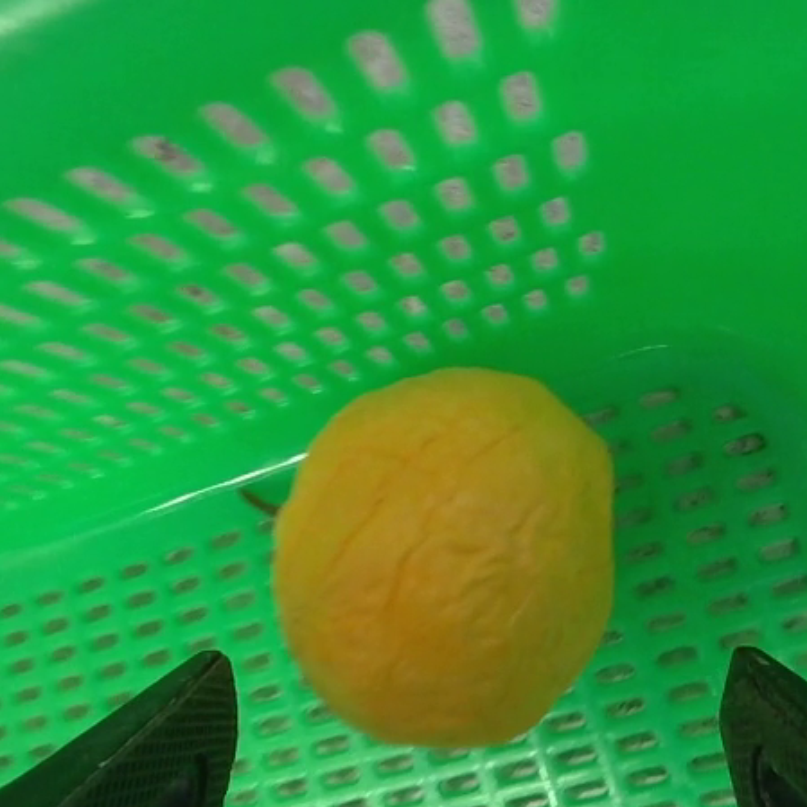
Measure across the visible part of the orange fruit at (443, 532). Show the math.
True size ≈ 5.3 cm
Endpoints: (443, 371), (443, 744)
Apparent size = 744 - 371 = 373 px
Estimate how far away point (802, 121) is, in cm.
7.5
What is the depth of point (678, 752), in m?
0.129
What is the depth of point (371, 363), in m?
0.121
